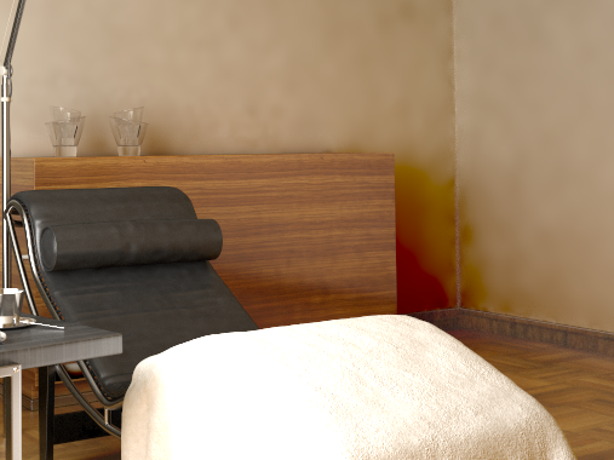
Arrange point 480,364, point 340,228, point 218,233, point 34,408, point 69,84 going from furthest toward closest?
point 340,228 → point 69,84 → point 34,408 → point 218,233 → point 480,364

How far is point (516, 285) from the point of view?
528 centimetres

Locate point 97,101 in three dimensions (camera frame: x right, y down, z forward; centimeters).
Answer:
(-87, -53, 436)

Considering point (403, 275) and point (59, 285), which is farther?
point (403, 275)

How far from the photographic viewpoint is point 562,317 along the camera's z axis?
5067 millimetres

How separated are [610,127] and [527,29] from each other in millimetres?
672

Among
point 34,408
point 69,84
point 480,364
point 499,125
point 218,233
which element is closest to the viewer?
point 480,364

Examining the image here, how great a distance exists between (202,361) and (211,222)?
110 cm

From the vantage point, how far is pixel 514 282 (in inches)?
208

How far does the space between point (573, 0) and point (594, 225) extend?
40.3 inches

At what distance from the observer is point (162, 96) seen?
14.9 feet

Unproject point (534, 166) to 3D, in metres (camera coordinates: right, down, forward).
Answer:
(1.07, -0.31, 5.13)

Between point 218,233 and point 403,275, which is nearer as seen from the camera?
point 218,233

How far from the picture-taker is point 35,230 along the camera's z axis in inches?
124

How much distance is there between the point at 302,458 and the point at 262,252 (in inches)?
92.7

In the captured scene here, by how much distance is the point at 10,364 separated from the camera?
2.14 m

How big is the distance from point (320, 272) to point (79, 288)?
1.61m

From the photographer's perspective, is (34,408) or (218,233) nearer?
(218,233)

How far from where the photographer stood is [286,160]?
4396mm

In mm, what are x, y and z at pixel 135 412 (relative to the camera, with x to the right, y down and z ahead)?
(-403, 423, 2538)

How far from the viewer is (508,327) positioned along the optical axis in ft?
17.5

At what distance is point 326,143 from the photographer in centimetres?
506

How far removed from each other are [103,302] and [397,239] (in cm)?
251
